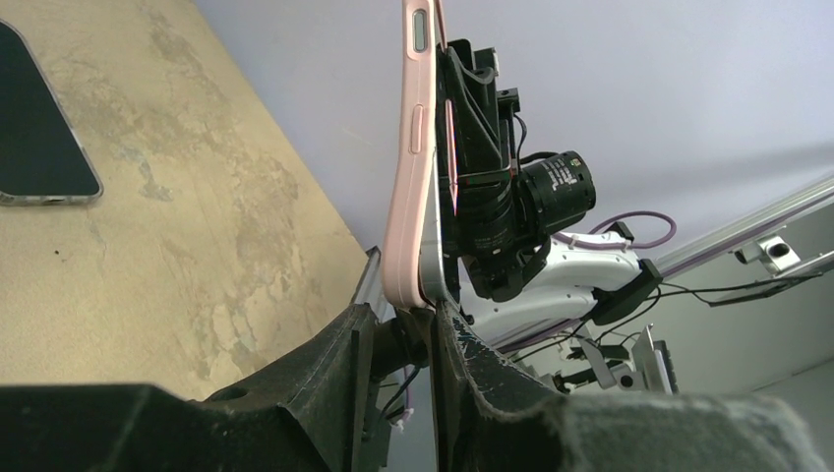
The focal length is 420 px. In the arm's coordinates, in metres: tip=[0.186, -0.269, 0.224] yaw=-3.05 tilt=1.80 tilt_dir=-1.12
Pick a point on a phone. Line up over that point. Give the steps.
Phone: pixel (47, 174)
Where the gripper would land: below the image
Offset right in the image ≈ -0.145 m
Offset up in the image ≈ 0.153 m
Image right, in the arm's axes = (cos(yaw), sin(yaw)) = (cos(-3.05), sin(-3.05)) = (-0.996, -0.091)
Image up, in the arm's axes = (-sin(yaw), cos(yaw)) = (0.091, -0.996)
Move = offset right × image right + offset up × image up = -0.145 × (-0.996, -0.091) + 0.153 × (0.091, -0.996) = (0.158, -0.139) m
Goal = tip + move = (0.186, -0.269) + (0.158, -0.139) = (0.344, -0.408) m
Distance to move = √(0.158² + (-0.139)²) = 0.210 m
Lined up already (within 0.02 m)? 0.210 ≥ 0.02, so no
